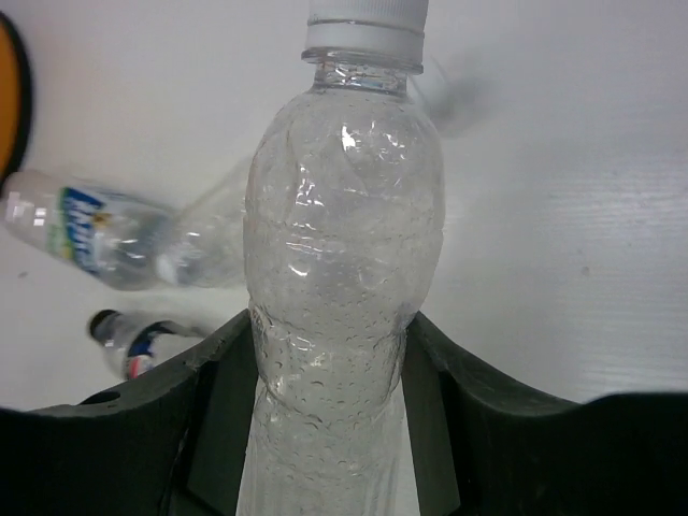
Q: camera to point (559, 420) longer than camera to point (487, 133)?
A: no
Q: What distance is point (486, 82) from the camera at, in cm?
A: 23.5 cm
Q: I want to know how far point (56, 123) is from the camera. Measure in cm.
A: 38.3 cm
Q: farther from camera: point (238, 243) than point (271, 181)?
A: yes
Q: Between point (559, 420) and point (238, 243), how far is it, in cm?
A: 27.6 cm
Q: I want to know how far point (361, 70) is from the camera. Measure in cm.
A: 10.8 cm
